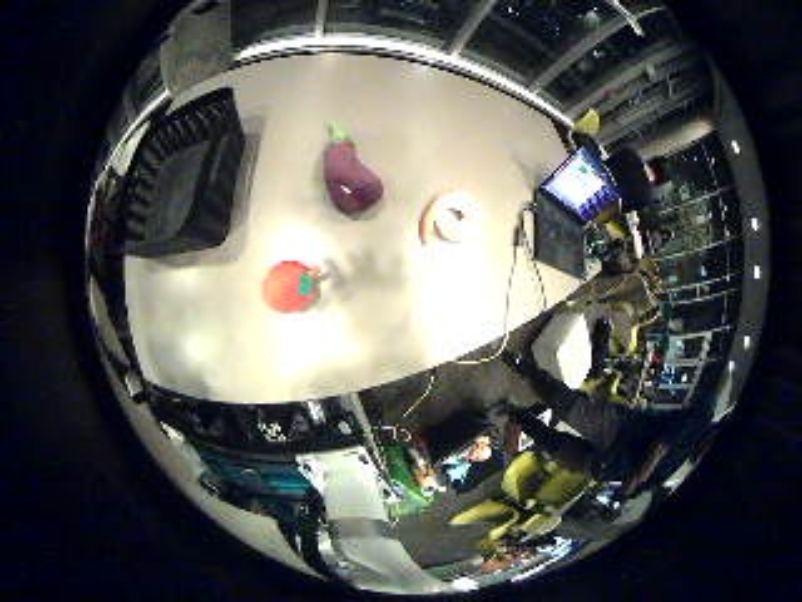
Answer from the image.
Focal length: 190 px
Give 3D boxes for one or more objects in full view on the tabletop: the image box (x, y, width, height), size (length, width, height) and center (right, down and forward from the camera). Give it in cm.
red tomato: [263, 261, 55, 53], [8.5, 7.8, 6.2], [-17.5, -1.6, 28.8] cm
purple eggplant: [323, 125, 60, 91], [22.3, 8.2, 8.0], [-12.1, -24.3, 27.7] cm
tape roll: [421, 191, 58, 52], [12.4, 11.4, 3.9], [10.4, -17.6, 36.2] cm

